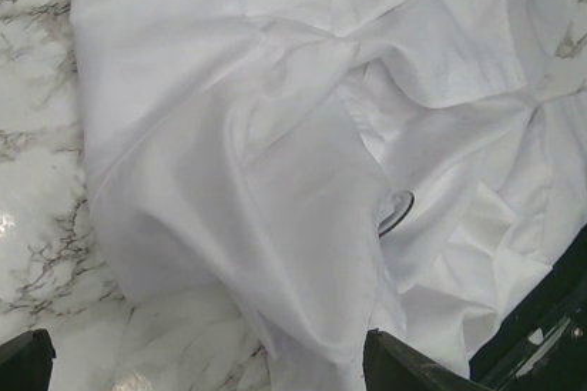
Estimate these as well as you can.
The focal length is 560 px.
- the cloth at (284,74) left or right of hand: Right
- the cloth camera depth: 32 centimeters
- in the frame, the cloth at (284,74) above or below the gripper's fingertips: Above
